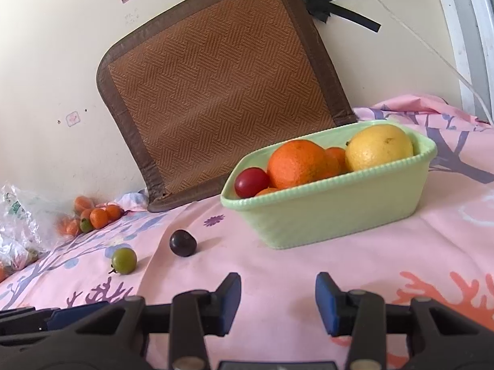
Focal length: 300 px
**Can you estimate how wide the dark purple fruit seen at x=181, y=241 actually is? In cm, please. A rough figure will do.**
Around 3 centimeters, I'd say.

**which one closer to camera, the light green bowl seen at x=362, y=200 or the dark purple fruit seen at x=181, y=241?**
The closer one is the light green bowl.

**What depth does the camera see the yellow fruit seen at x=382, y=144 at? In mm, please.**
I'd estimate 223 millimeters.

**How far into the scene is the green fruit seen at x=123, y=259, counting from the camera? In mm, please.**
About 271 millimeters from the camera.

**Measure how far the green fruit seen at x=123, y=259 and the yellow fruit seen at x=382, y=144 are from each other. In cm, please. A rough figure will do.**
The distance is about 26 centimeters.

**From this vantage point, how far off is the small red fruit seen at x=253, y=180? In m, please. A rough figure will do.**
I'd say 0.25 meters.

